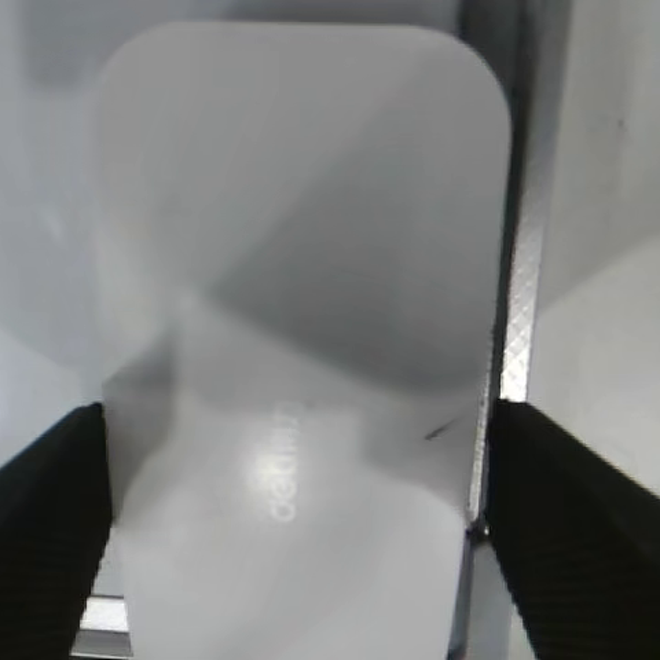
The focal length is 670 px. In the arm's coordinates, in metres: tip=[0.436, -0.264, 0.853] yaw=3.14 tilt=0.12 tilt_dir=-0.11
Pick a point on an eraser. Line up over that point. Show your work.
Eraser: pixel (300, 248)
Going straight down, the gripper lands at: (296, 446)
Gap right in the picture ~ 0.001 m
Gap up in the picture ~ 0.040 m
Picture right, in the arm's axes = (cos(yaw), sin(yaw)) = (cos(3.14), sin(3.14)) = (-1.000, 0.002)
Picture up, in the arm's axes = (-sin(yaw), cos(yaw)) = (-0.002, -1.000)
Move = gap right * picture right + gap up * picture up = 0.001 * (-1.000, 0.002) + 0.040 * (-0.002, -1.000) = (-0.001, -0.040) m
Goal = tip + move = (0.436, -0.264) + (-0.001, -0.040) = (0.435, -0.304) m
Length of the move = sqrt((-0.001)**2 + (-0.040)**2) = 0.040 m
Lined up before moving (within 0.02 m)? 0.040 >= 0.02, so no
